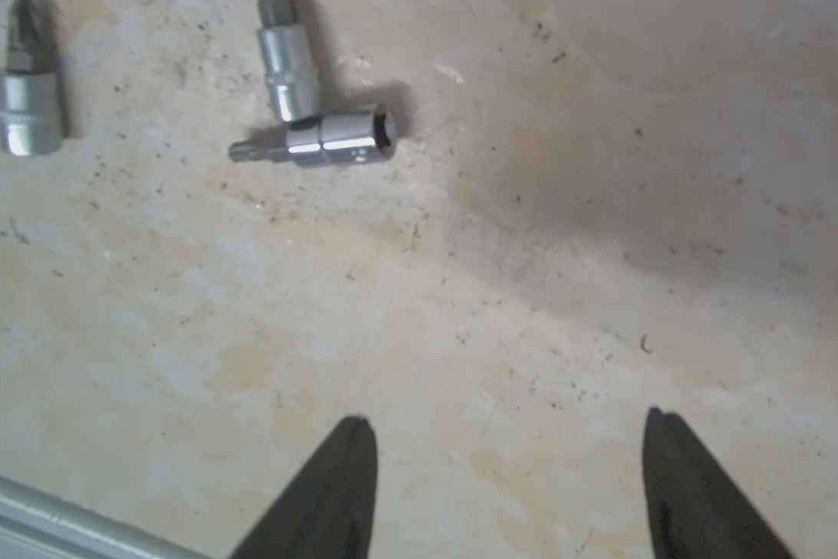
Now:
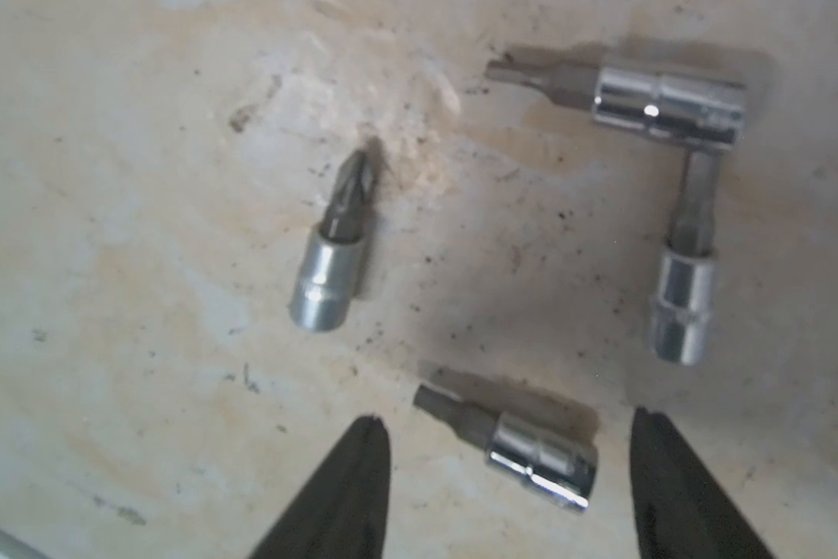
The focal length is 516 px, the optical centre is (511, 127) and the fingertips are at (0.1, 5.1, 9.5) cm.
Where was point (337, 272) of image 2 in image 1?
[28, 101]
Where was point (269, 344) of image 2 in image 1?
[22, 195]
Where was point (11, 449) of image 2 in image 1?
out of view
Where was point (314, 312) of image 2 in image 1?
[21, 141]
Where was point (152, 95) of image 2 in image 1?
out of view
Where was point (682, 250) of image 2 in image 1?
[265, 26]
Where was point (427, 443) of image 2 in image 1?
[172, 260]
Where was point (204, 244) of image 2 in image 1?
out of view
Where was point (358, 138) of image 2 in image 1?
out of view
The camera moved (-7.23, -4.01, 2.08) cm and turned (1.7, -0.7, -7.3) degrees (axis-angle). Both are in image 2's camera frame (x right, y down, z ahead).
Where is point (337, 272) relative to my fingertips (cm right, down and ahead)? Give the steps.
In image 1: (28, 101)
Lens distortion: small
With the camera's turn undone = (28, 101) rotated by (-1.7, 0.7, 7.3) degrees = (47, 57)
Parallax in x = 47 − 337 = -290 px
Pixels from centre = 47 − 511 = -464 px
Depth = (focal length × move right − pixels from centre × move ahead) ÷ parallax = (516 × (-7.23) − (-464) × 2.08) ÷ (-290) = (-3730.68 − (-965.12)) ÷ (-290) = -2765.56 ÷ (-290) = 9.5 cm
Right of the camera ≈ -3.2 cm
Down from the camera ≈ 2.5 cm
Offset = (right, down, depth) − fingertips = (-3.2, 2.5, 9.5) − (0.1, 5.1, 9.5) = (-3.3, -2.6, 0.0) cm
If I closed now, would that point be between the fingertips? no
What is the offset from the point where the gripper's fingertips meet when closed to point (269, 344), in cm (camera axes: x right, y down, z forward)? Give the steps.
In image 1: (22, 195)
Lens distortion: small
With the camera's turn undone = (22, 195) rotated by (-1.7, 0.7, 7.3) degrees = (27, 148)
Parallax in x = 27 − 269 = -242 px
Pixels from centre = 27 − 511 = -484 px
Depth = (focal length × move right − pixels from centre × move ahead) ÷ parallax = (516 × (-7.23) − (-484) × 2.08) ÷ (-242) = (-3730.68 − (-1006.72)) ÷ (-242) = -2723.96 ÷ (-242) = 11.3 cm
Right of the camera ≈ -5.3 cm
Down from the camera ≈ 4.4 cm
Offset = (right, down, depth) − fingertips = (-5.3, 4.4, 11.3) − (0.1, 5.1, 9.5) = (-5.4, -0.7, 1.8) cm
If I closed now, would that point be between the fingertips? no
